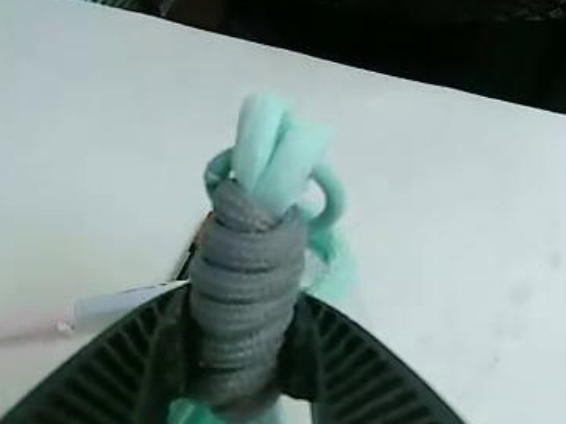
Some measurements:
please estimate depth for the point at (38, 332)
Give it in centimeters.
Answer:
About 38.9 centimeters from the camera.
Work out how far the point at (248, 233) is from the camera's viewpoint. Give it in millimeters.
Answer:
119 millimeters from the camera.
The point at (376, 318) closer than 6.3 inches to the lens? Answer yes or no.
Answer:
no
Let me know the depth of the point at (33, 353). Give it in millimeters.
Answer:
382 millimeters or so.
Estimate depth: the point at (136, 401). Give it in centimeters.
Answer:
The depth is 9.8 centimeters.
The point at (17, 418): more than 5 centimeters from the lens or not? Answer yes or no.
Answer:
yes
